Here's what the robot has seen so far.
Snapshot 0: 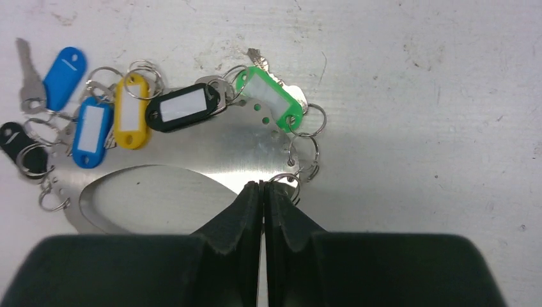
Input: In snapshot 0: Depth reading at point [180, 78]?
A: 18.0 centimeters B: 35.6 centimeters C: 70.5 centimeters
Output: A
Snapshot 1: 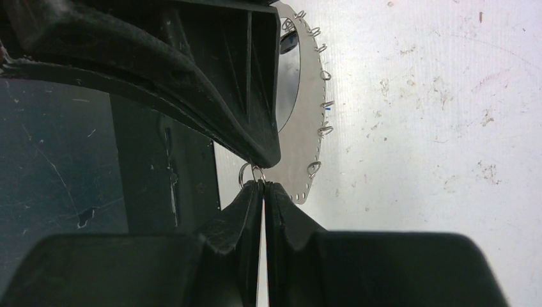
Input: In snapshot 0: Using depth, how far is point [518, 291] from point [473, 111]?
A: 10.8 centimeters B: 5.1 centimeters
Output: A
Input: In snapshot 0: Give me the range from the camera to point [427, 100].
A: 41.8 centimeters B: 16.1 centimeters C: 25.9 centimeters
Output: B
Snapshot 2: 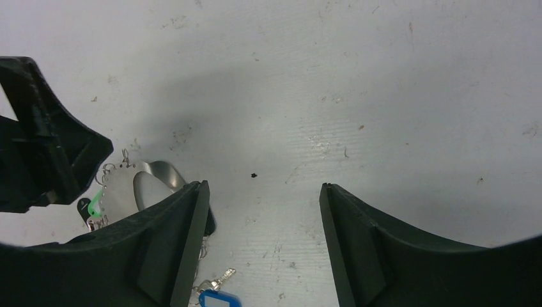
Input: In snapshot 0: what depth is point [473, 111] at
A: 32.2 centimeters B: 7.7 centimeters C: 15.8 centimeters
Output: C
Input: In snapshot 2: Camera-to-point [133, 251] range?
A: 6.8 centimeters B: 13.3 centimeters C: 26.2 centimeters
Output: A
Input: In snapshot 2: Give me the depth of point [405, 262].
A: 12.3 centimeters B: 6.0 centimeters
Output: B
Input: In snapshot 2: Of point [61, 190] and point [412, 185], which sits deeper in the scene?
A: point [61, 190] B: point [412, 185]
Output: B
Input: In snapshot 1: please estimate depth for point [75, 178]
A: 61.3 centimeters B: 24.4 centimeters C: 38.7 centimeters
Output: C
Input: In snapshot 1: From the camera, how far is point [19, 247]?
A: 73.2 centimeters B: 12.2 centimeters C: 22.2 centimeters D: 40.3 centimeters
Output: D
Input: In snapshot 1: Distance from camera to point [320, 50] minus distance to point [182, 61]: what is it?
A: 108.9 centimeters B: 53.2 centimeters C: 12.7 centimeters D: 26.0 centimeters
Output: D
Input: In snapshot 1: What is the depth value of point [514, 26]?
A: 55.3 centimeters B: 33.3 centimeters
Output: B
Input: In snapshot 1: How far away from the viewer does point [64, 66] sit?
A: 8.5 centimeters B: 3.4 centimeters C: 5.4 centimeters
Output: A
